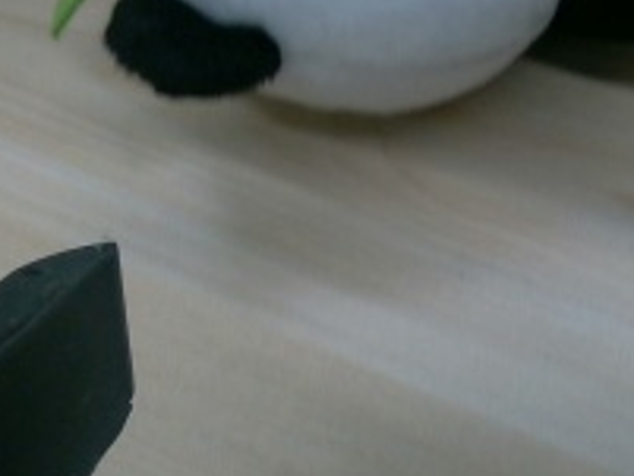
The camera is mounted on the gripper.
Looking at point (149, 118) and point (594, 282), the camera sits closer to point (594, 282).
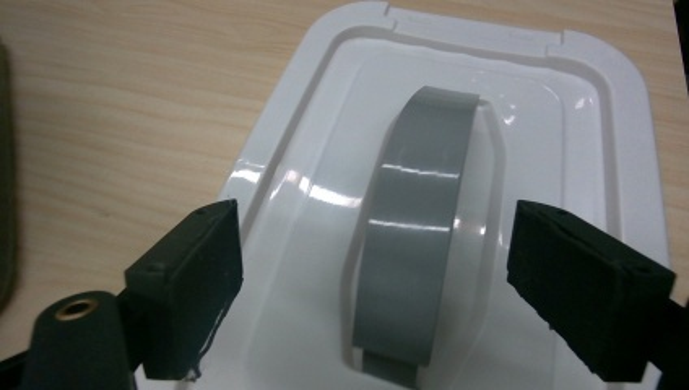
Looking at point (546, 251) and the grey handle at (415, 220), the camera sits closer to point (546, 251).
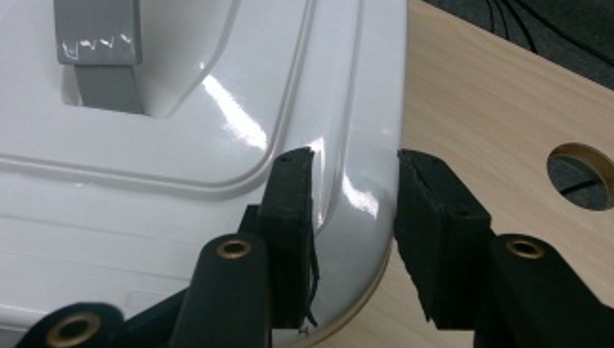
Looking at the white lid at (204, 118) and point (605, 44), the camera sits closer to the white lid at (204, 118).
